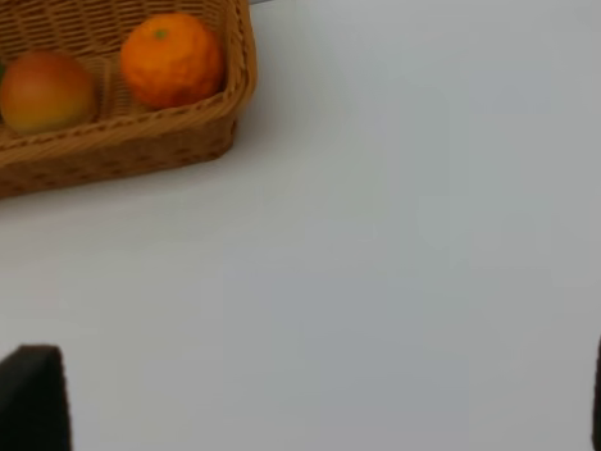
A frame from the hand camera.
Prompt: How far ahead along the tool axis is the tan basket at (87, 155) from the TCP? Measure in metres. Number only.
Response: 0.37

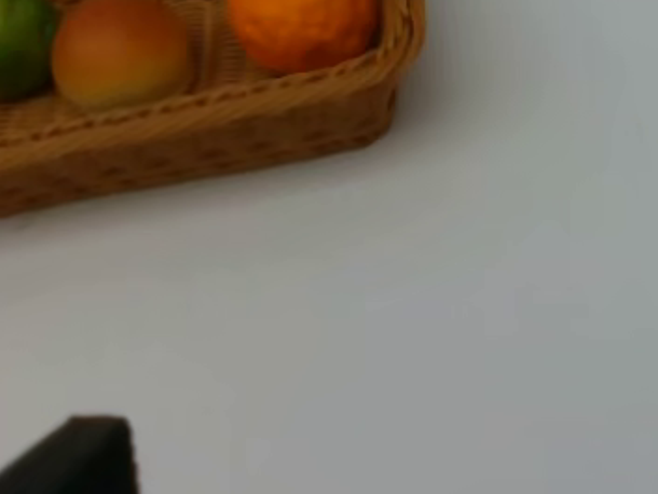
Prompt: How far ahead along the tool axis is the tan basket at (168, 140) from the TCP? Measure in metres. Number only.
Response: 0.36

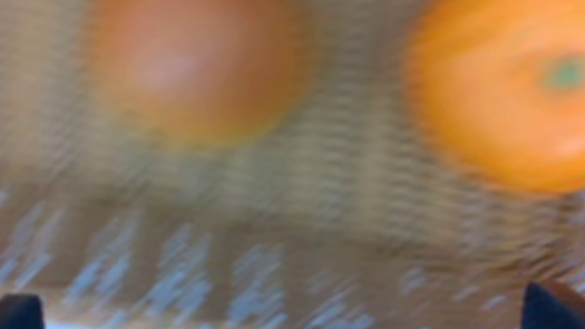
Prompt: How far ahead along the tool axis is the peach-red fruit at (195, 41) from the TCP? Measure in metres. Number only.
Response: 0.10

